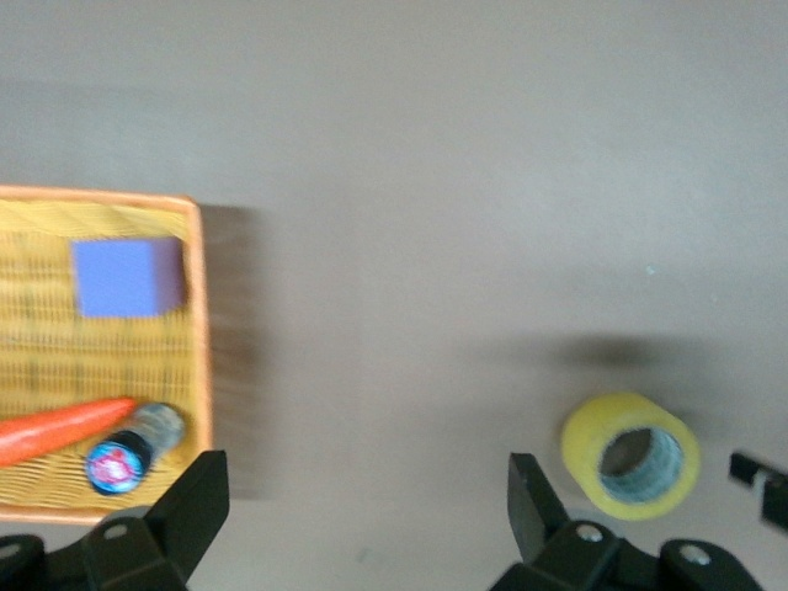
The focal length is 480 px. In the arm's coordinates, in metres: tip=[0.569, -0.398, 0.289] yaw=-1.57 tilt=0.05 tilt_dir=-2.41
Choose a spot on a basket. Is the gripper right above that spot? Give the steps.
Basket: pixel (64, 357)
Going straight down, the gripper lands at: (377, 328)
Gap right in the image ≈ -0.296 m
Gap up in the image ≈ -0.022 m
Image right, in the arm's axes = (cos(yaw), sin(yaw)) = (cos(-1.57), sin(-1.57)) = (0.001, -1.000)
Image up, in the arm's axes = (-sin(yaw), cos(yaw)) = (1.000, 0.001)
Move = gap right × image right + gap up × image up = -0.296 × (0.001, -1.000) + (-0.022) × (1.000, 0.001) = (-0.022, 0.296) m
New position = tip + move = (0.569, -0.398) + (-0.022, 0.296) = (0.547, -0.102) m
Length of the move = √((-0.022)² + 0.296²) = 0.297 m
Lined up (within 0.02 m)? 0.297 ≥ 0.02, so no
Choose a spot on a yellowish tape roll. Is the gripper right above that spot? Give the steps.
Yellowish tape roll: pixel (644, 491)
Going straight down, the gripper lands at: (377, 328)
Gap right in the image ≈ 0.240 m
Gap up in the image ≈ -0.149 m
Image right, in the arm's axes = (cos(yaw), sin(yaw)) = (cos(-1.57), sin(-1.57)) = (0.001, -1.000)
Image up, in the arm's axes = (-sin(yaw), cos(yaw)) = (1.000, 0.001)
Move = gap right × image right + gap up × image up = 0.240 × (0.001, -1.000) + (-0.149) × (1.000, 0.001) = (-0.149, -0.240) m
New position = tip + move = (0.569, -0.398) + (-0.149, -0.240) = (0.420, -0.638) m
Length of the move = √((-0.149)² + (-0.240)²) = 0.282 m
Lined up (within 0.02 m)? 0.282 ≥ 0.02, so no
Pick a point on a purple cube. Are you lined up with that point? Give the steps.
Purple cube: pixel (129, 277)
Going straight down, the gripper lands at: (377, 328)
Gap right in the image ≈ -0.193 m
Gap up in the image ≈ 0.057 m
Image right, in the arm's axes = (cos(yaw), sin(yaw)) = (cos(-1.57), sin(-1.57)) = (0.001, -1.000)
Image up, in the arm's axes = (-sin(yaw), cos(yaw)) = (1.000, 0.001)
Move = gap right × image right + gap up × image up = -0.193 × (0.001, -1.000) + 0.057 × (1.000, 0.001) = (0.057, 0.193) m
New position = tip + move = (0.569, -0.398) + (0.057, 0.193) = (0.626, -0.205) m
Length of the move = √(0.057² + 0.193²) = 0.201 m
Lined up (within 0.02 m)? 0.201 ≥ 0.02, so no
